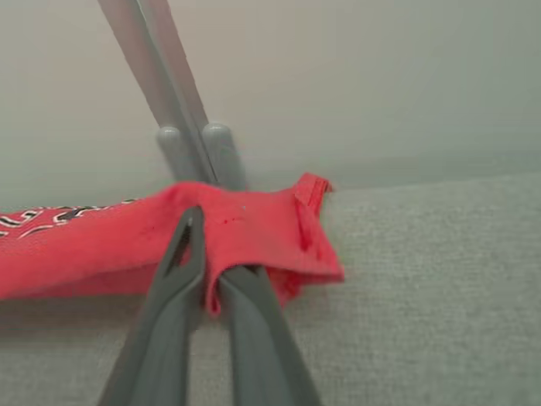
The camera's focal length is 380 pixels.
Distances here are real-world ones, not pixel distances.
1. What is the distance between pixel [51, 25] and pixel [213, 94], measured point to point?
Roughly 19.4 centimetres.
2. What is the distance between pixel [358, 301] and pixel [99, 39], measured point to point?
Roughly 36.6 centimetres.
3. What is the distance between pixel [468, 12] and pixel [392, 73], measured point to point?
Roughly 8.0 centimetres.
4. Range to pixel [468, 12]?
37.9 centimetres or so.
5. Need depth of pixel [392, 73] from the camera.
Somewhere near 41.9 centimetres.
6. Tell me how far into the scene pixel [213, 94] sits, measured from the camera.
Looks like 42.0 centimetres.
